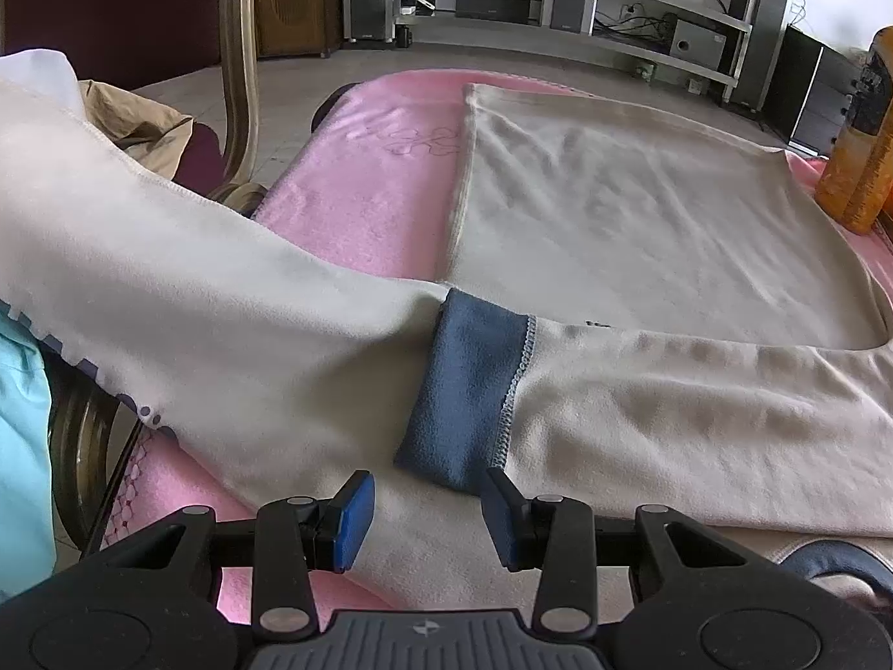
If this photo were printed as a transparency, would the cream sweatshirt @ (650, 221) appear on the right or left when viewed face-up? right
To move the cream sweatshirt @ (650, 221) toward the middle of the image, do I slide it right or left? left
